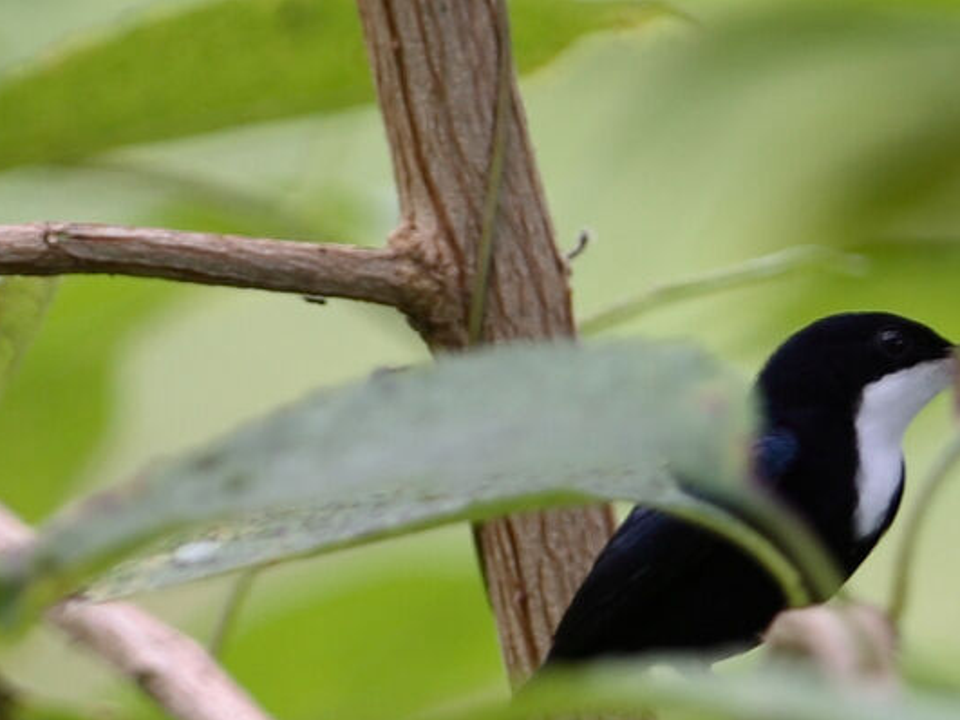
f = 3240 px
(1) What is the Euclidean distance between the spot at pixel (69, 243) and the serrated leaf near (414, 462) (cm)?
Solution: Around 14.3 centimeters
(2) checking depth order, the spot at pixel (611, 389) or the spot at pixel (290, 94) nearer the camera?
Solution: The spot at pixel (611, 389)
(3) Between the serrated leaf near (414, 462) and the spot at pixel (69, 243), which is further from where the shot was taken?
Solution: The spot at pixel (69, 243)
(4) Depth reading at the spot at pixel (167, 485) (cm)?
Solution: Around 38.1 centimeters
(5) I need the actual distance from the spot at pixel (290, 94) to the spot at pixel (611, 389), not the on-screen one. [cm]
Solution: Around 26.0 centimeters
